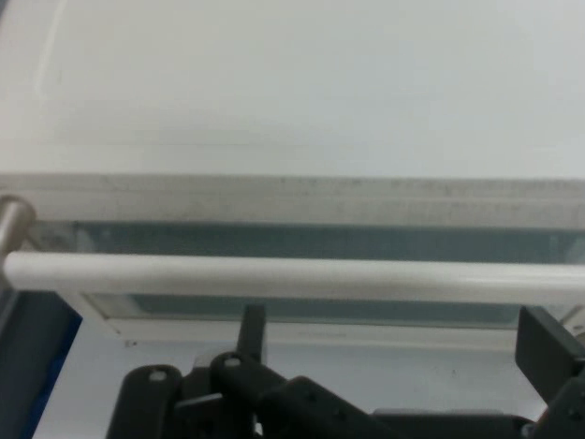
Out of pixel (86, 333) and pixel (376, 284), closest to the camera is pixel (376, 284).
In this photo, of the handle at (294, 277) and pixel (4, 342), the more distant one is pixel (4, 342).
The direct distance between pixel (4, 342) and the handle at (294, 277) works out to 49.4 centimeters.
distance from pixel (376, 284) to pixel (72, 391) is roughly 39.1 centimeters
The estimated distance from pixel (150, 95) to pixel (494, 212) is 21.5 centimeters.
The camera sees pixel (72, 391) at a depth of 55.8 centimeters.
